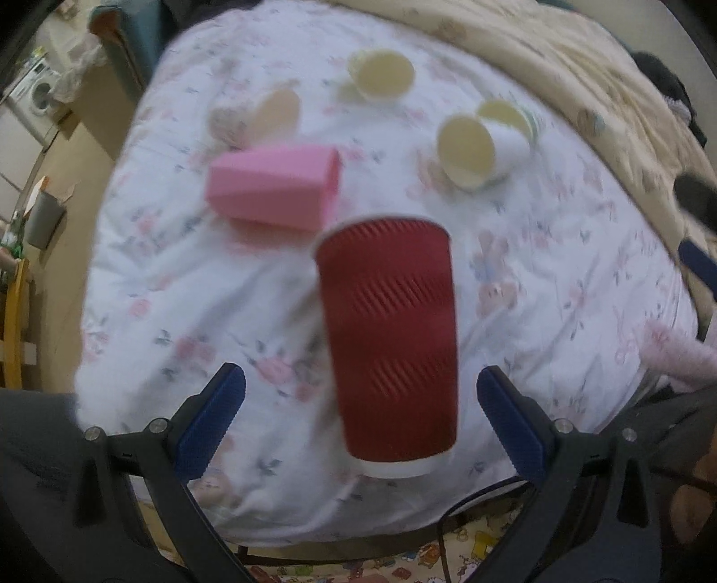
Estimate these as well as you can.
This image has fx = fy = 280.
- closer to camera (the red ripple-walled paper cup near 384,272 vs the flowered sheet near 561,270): The red ripple-walled paper cup.
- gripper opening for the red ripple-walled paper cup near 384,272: 66 mm.
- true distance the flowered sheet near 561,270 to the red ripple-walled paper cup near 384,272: 208 mm.
